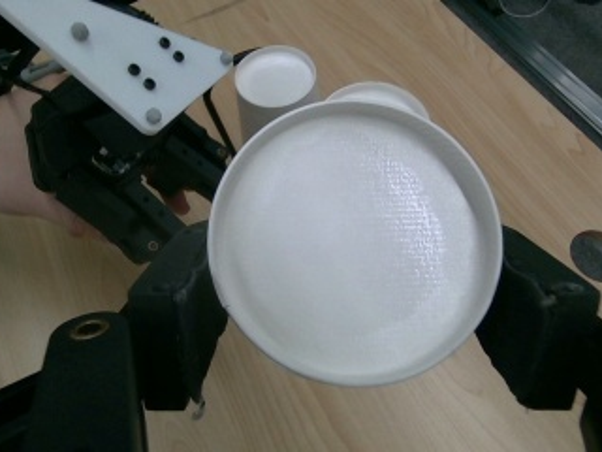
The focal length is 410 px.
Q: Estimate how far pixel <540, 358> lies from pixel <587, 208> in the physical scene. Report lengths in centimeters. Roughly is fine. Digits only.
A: 38
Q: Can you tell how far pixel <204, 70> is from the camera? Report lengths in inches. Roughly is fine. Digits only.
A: 7
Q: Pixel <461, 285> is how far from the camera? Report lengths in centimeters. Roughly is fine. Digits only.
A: 8
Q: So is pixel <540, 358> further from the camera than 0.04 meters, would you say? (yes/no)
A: yes
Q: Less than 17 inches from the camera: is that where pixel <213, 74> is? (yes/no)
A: yes
